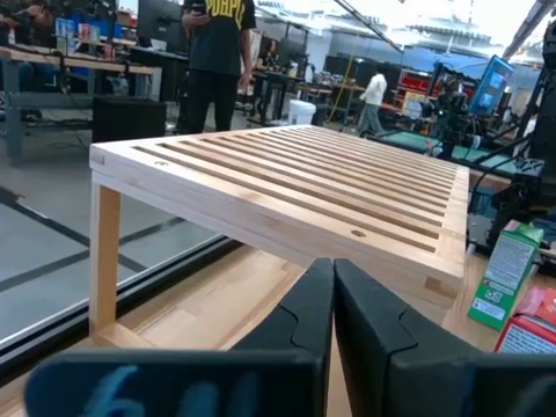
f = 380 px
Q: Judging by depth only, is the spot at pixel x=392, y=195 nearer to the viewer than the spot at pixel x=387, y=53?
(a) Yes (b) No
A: a
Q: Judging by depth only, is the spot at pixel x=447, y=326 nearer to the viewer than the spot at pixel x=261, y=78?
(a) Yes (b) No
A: a
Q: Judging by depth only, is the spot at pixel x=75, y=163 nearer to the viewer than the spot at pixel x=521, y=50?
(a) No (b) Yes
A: b
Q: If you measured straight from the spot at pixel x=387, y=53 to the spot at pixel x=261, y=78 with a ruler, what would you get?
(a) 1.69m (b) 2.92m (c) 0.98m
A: a
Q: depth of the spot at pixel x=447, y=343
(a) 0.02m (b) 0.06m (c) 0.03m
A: b
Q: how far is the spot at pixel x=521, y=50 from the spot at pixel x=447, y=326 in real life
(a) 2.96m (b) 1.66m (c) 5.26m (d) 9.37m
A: c
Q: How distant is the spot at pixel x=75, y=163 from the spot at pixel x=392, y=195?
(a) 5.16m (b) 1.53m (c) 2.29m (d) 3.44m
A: d
